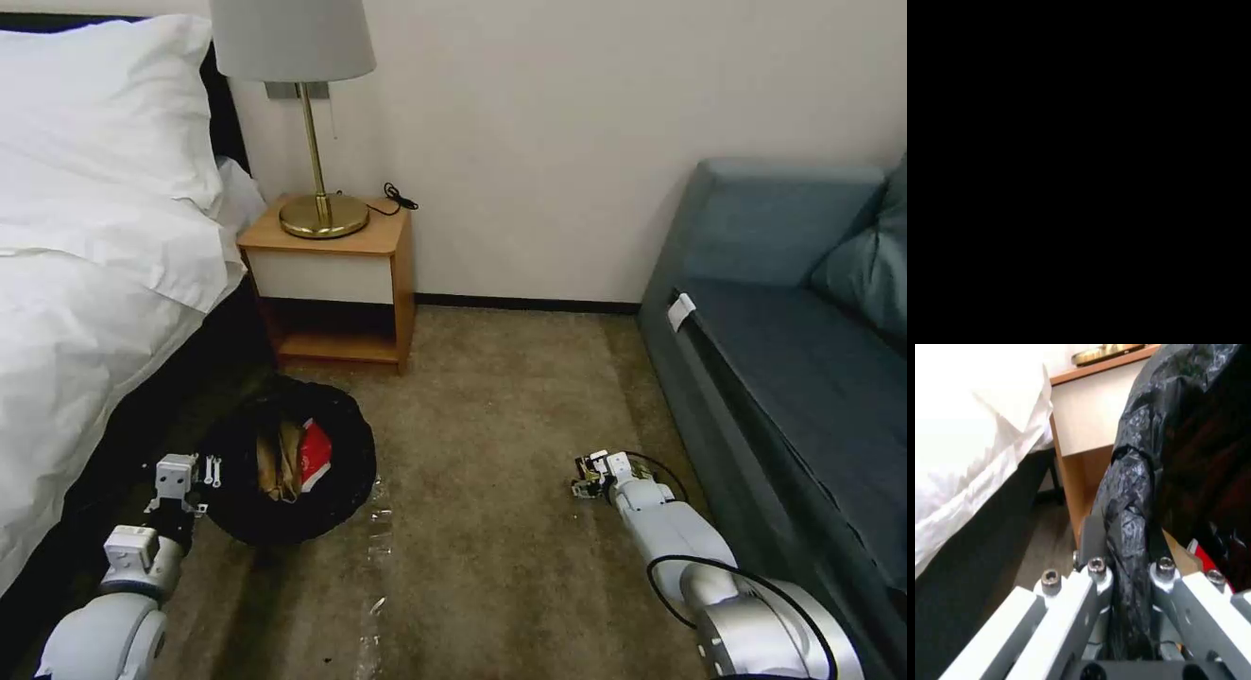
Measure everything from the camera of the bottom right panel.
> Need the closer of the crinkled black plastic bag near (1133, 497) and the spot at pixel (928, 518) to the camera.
The crinkled black plastic bag near (1133, 497)
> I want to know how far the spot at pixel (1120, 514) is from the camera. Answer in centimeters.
10.1 cm
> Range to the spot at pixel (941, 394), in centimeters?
32.0 cm
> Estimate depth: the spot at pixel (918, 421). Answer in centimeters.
27.7 cm
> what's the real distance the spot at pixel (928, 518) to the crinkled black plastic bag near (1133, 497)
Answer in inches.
11.5 in
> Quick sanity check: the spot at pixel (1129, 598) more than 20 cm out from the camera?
No
